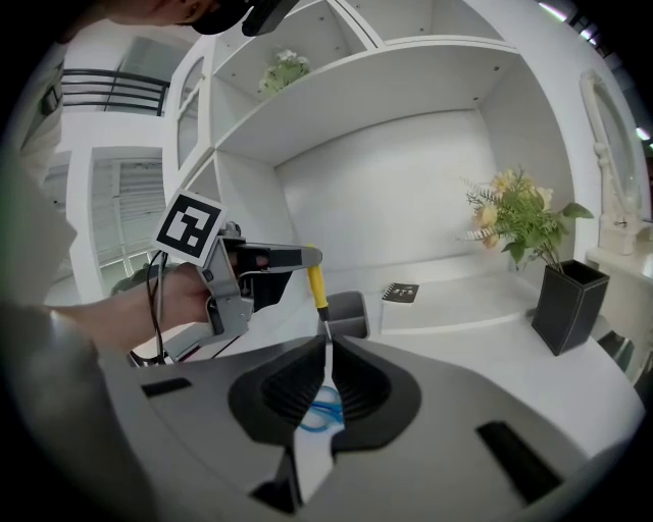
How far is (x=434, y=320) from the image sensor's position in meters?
0.266

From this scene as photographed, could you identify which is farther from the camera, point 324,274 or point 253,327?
point 324,274

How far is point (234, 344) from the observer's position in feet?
1.194

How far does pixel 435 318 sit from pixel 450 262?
206 mm

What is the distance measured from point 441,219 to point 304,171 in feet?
1.506

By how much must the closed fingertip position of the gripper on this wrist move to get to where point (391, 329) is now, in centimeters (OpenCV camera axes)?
(13.0, 8.6, 17.8)

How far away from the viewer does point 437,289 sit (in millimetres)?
366

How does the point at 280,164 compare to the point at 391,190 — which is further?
the point at 280,164

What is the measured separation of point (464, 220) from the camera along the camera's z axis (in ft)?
1.159

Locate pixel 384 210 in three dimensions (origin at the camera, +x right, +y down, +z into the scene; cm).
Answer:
(16.0, -15.0, 43.2)

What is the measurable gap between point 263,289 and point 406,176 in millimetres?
453

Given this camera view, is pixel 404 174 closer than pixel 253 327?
Yes

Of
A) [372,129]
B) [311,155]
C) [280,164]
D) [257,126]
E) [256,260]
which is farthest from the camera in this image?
[280,164]

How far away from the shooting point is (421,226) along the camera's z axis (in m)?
0.406

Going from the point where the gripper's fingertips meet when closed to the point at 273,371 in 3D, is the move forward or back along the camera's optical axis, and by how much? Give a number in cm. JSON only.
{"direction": "back", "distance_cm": 4.8}

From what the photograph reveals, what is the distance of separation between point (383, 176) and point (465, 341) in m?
0.445

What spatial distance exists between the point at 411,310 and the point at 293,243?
0.438m

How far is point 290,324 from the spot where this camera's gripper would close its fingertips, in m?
0.356

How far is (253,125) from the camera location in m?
0.262

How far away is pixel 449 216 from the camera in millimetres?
368

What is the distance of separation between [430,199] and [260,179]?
512 millimetres

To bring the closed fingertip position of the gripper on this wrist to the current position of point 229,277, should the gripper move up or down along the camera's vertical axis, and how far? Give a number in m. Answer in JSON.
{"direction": "up", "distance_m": 0.038}

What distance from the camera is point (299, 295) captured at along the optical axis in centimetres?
54.4

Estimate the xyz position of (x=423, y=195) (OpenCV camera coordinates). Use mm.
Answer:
(265, -186, 379)

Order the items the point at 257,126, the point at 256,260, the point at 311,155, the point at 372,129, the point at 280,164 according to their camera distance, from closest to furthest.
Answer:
1. the point at 256,260
2. the point at 257,126
3. the point at 372,129
4. the point at 311,155
5. the point at 280,164

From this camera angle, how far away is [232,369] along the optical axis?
2.06 inches

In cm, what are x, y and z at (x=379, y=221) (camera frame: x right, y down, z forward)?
(14.8, -11.8, 44.7)
